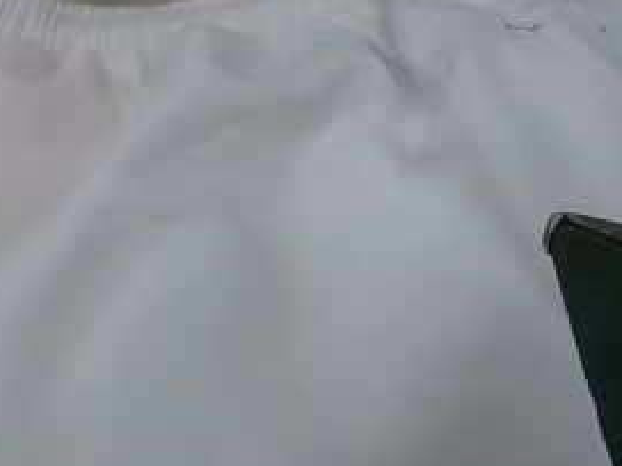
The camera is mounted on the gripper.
Q: The surface at [261, 307] and the surface at [442, 113]: which is further from the camera?
A. the surface at [442, 113]
B. the surface at [261, 307]
A: A
Q: Find the depth of the surface at [270, 439].
A. 16.8 centimetres
B. 9.7 centimetres
A: A
Q: please estimate depth for the surface at [74, 179]
A. 14.5 centimetres
B. 10.3 centimetres
C. 20.4 centimetres
A: C
